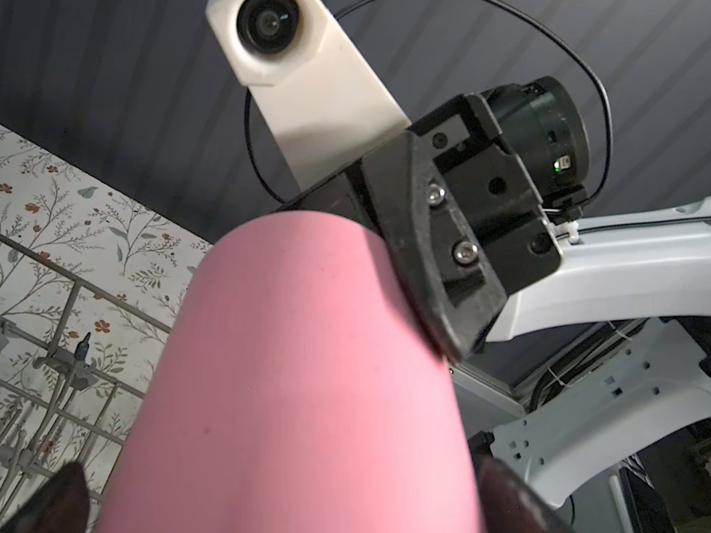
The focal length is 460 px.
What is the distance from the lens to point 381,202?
14.0cm

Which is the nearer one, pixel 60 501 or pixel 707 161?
pixel 60 501

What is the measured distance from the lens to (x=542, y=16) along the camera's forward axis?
54.3 cm

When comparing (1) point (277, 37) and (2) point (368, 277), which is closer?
(2) point (368, 277)

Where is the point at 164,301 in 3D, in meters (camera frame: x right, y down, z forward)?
(-0.237, 0.040, 0.543)

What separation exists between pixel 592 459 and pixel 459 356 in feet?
1.261

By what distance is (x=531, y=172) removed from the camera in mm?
239

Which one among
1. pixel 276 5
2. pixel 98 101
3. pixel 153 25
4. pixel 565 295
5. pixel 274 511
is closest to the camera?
pixel 274 511

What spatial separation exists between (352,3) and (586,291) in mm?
397

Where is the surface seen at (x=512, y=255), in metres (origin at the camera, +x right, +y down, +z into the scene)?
(0.054, -0.005, 0.178)

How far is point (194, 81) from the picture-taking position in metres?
0.571

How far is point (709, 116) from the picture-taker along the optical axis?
2.026 feet

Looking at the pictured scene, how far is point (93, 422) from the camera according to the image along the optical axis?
0.410 m

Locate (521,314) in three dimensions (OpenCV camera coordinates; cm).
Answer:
(9.8, 2.6, 30.9)

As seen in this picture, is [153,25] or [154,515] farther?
[153,25]

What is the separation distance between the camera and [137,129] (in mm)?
608

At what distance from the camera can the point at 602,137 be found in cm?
62.6

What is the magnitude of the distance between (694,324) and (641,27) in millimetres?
353

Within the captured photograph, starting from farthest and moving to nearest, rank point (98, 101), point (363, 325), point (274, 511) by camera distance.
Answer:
1. point (98, 101)
2. point (363, 325)
3. point (274, 511)

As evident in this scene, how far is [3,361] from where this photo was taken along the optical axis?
0.388m

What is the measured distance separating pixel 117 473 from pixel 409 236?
0.275 feet

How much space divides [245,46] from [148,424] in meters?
0.117
